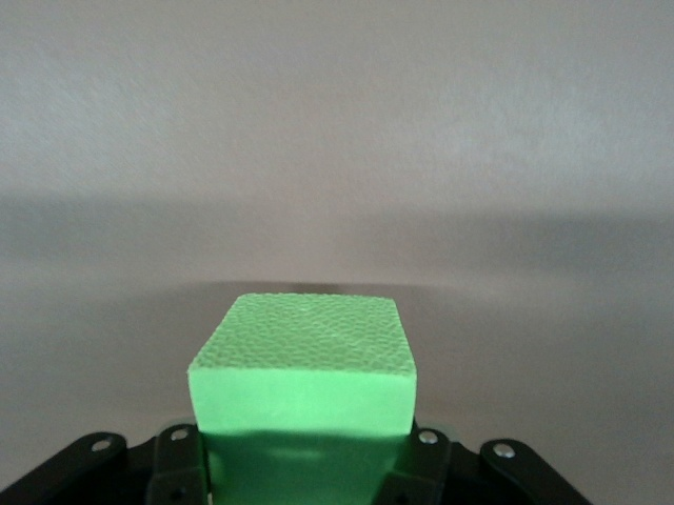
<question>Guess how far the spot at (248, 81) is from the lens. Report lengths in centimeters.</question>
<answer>18.9</answer>
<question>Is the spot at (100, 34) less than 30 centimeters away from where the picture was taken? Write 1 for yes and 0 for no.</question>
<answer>1</answer>
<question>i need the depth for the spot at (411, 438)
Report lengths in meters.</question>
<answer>0.115</answer>
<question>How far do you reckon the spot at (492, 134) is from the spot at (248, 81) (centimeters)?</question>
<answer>11.9</answer>
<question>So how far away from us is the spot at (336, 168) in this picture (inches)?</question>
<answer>7.8</answer>
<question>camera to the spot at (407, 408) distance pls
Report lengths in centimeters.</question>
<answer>10.8</answer>
